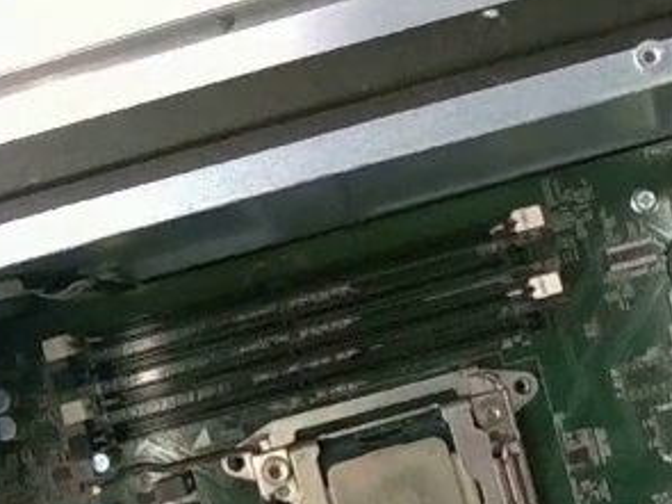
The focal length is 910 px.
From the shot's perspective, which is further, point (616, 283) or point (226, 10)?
point (226, 10)

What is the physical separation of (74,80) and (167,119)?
0.200 m

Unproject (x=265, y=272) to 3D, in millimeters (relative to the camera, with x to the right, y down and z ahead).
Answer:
(-22, 7, 287)

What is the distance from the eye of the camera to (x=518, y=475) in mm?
274

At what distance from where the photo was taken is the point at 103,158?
140 millimetres

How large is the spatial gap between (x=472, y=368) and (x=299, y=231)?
69mm

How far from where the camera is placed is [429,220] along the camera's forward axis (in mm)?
287

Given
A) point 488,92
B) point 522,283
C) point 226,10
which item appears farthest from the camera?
point 226,10

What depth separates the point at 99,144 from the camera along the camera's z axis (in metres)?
0.140

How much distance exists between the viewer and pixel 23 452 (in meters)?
0.287

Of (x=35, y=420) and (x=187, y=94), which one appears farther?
(x=35, y=420)

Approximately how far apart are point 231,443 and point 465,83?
0.176 meters

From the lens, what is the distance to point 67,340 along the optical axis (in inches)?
10.73

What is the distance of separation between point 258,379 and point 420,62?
16.5cm

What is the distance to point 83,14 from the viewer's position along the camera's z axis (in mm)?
325

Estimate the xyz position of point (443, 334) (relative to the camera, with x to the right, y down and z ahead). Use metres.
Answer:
(0.034, 0.026, 0.283)

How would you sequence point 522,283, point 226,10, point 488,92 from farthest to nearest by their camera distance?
point 226,10 → point 522,283 → point 488,92

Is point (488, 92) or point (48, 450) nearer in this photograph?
point (488, 92)

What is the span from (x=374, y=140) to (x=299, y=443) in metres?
0.158

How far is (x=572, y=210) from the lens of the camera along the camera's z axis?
287 millimetres

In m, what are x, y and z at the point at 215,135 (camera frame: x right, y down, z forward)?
(-0.018, -0.018, 0.140)

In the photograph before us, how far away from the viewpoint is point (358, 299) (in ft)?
0.934

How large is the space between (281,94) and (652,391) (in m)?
0.190
